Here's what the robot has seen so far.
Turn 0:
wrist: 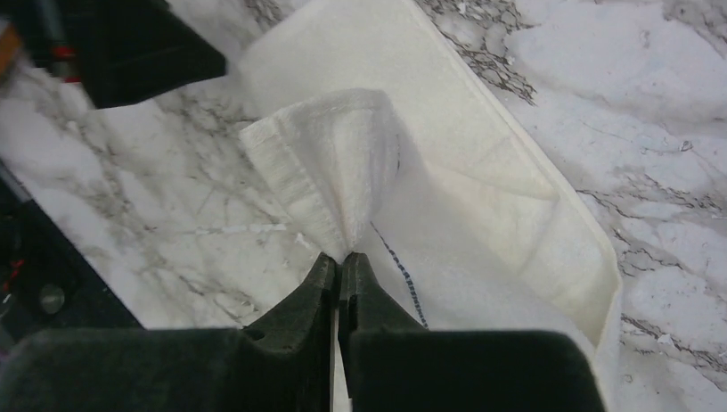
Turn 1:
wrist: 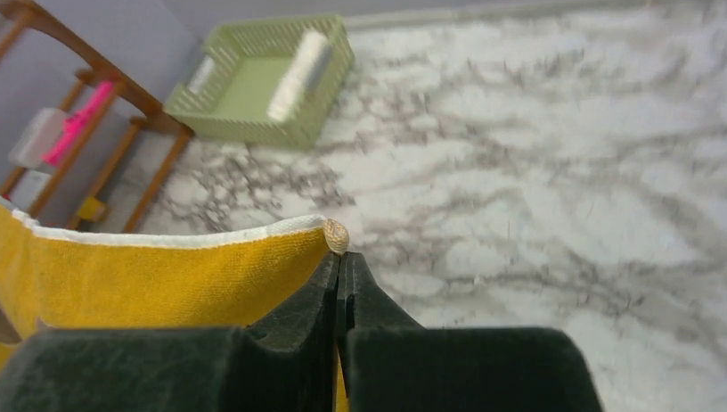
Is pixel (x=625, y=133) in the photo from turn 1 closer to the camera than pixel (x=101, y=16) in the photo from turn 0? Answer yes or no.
no
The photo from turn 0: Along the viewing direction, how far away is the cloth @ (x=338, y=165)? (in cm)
14.2
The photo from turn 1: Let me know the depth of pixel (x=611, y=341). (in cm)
34.3
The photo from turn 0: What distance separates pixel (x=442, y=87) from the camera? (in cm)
29.9
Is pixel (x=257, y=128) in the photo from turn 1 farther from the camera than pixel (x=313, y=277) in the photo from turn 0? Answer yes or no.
yes
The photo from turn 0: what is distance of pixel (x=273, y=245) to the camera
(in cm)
33.3
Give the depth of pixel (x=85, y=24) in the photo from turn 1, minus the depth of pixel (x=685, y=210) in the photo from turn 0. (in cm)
47.1
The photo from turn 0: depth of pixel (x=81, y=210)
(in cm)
38.3
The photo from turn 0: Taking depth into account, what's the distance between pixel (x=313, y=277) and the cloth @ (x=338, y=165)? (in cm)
4.7
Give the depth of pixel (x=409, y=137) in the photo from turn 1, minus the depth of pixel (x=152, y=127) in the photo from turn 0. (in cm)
17.4
